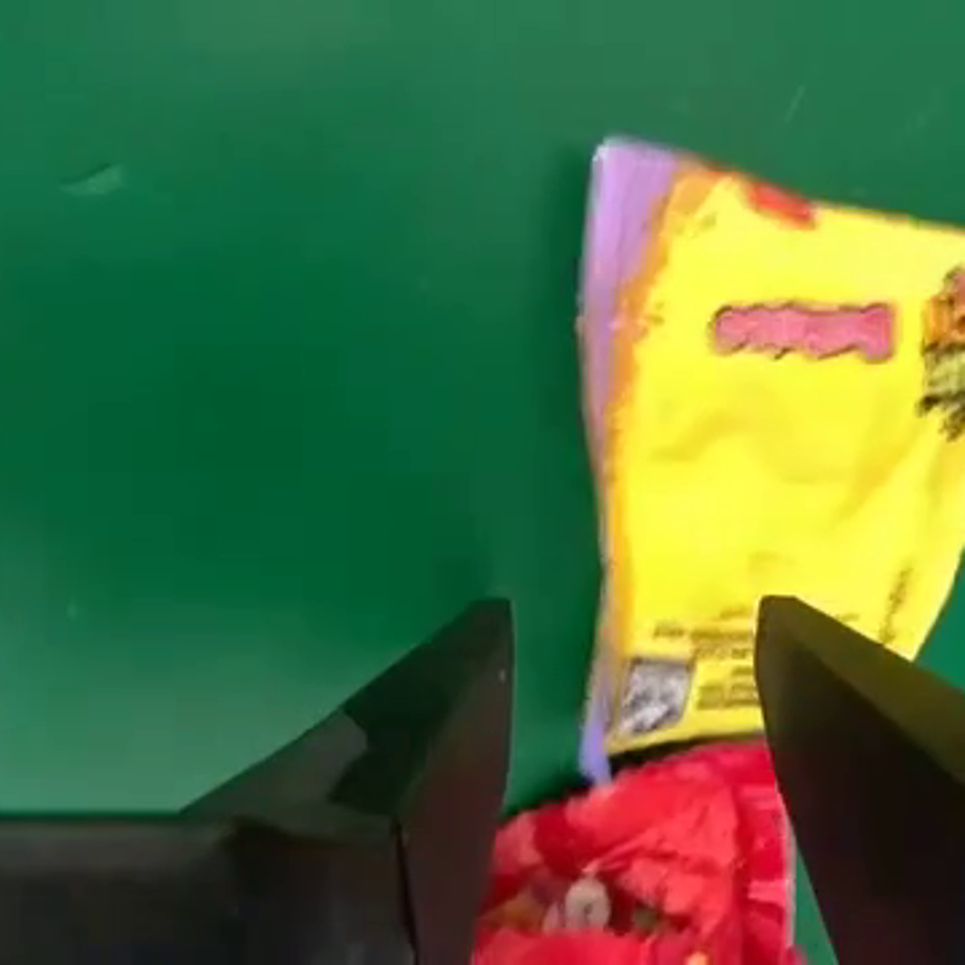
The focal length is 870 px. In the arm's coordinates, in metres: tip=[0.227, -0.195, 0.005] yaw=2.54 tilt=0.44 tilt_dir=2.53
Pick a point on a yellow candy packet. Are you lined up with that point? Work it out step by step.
Yellow candy packet: at (816, 470)
Where the gripper would land: (626, 623)
Gap right in the image ≈ 0.025 m
Gap up in the image ≈ 0.018 m
Image right, in the arm's axes = (cos(yaw), sin(yaw)) = (cos(2.54), sin(2.54)) = (-0.824, 0.566)
Image up, in the arm's axes = (-sin(yaw), cos(yaw)) = (-0.566, -0.824)
Move = gap right × image right + gap up × image up = 0.025 × (-0.824, 0.566) + 0.018 × (-0.566, -0.824) = (-0.031, -0.001) m
New position = tip + move = (0.227, -0.195) + (-0.031, -0.001) = (0.196, -0.196) m
Distance to move = √((-0.031)² + (-0.001)²) = 0.031 m
Lined up (within 0.02 m)? 0.031 ≥ 0.02, so no
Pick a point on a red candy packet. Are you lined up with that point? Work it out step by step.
Red candy packet: at (639, 872)
Where the gripper would land: (626, 623)
Gap right in the image ≈ 0.001 m
Gap up in the image ≈ -0.040 m
Image right, in the arm's axes = (cos(yaw), sin(yaw)) = (cos(2.54), sin(2.54)) = (-0.824, 0.566)
Image up, in the arm's axes = (-sin(yaw), cos(yaw)) = (-0.566, -0.824)
Move = gap right × image right + gap up × image up = 0.001 × (-0.824, 0.566) + (-0.040) × (-0.566, -0.824) = (0.022, 0.034) m
New position = tip + move = (0.227, -0.195) + (0.022, 0.034) = (0.249, -0.161) m
Distance to move = √(0.022² + 0.034²) = 0.040 m
Lined up (within 0.02 m)? 0.040 ≥ 0.02, so no
